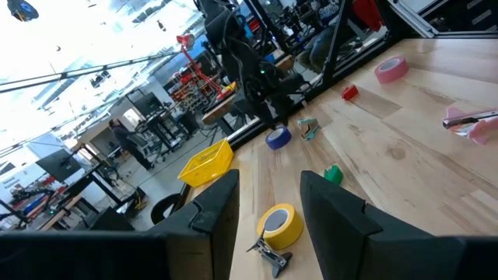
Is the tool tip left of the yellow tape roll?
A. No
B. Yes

B

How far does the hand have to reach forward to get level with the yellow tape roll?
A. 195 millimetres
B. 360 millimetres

A

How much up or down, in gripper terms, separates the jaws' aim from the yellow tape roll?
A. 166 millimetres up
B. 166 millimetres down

B

